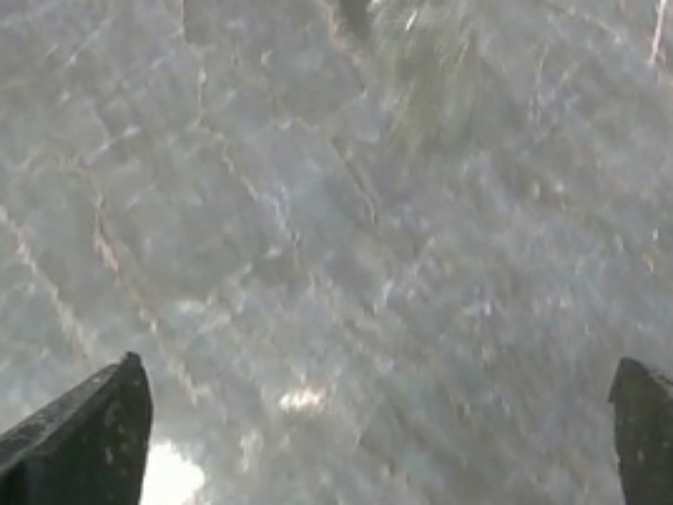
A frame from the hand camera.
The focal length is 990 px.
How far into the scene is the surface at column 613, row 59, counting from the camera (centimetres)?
39.2
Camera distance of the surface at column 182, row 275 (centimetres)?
36.4
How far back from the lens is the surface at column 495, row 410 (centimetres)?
33.8
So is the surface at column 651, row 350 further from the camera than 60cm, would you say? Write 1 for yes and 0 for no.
0
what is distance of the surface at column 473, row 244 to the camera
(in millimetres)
363
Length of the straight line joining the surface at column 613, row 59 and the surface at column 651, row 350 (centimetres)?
12.3
